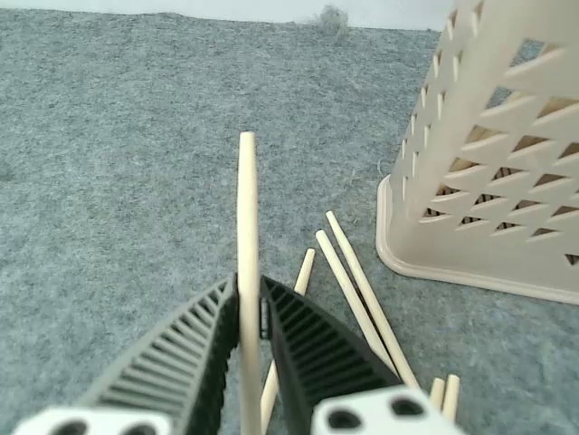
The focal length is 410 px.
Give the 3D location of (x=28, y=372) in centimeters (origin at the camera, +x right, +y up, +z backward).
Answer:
(-11.5, -6.8, -18.0)

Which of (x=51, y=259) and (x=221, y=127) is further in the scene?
(x=221, y=127)

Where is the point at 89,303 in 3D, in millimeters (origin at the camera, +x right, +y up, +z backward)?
(-98, -42, -201)

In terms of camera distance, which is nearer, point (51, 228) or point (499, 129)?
point (499, 129)

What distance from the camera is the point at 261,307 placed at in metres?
0.12

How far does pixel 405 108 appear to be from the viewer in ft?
0.99

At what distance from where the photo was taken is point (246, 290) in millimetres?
119

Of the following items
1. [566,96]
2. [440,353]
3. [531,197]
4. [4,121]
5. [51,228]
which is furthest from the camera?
[4,121]

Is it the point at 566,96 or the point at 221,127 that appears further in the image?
the point at 221,127

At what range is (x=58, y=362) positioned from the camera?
0.18m

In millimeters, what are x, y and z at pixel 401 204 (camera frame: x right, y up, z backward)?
(56, 7, -205)

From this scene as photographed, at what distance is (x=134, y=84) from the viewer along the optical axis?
0.990ft

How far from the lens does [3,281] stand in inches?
8.09

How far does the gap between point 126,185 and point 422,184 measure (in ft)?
0.56

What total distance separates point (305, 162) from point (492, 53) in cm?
14.9

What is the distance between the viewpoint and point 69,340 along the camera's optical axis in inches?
7.48

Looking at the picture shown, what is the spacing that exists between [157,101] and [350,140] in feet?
0.46

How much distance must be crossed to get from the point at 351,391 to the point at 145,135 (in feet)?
0.77

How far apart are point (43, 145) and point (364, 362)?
256 mm

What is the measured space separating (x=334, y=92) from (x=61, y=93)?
0.644ft

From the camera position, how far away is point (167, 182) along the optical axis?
0.25 meters

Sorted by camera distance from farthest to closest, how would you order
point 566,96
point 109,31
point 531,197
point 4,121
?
point 109,31 → point 4,121 → point 531,197 → point 566,96

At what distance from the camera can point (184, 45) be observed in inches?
13.12
